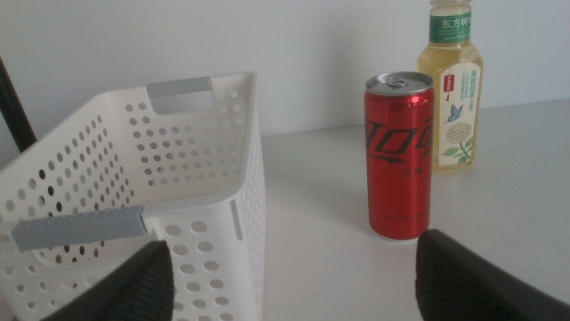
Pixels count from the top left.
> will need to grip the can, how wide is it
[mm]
52
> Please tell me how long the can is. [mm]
150
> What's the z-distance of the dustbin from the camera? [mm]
491
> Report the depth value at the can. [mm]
323
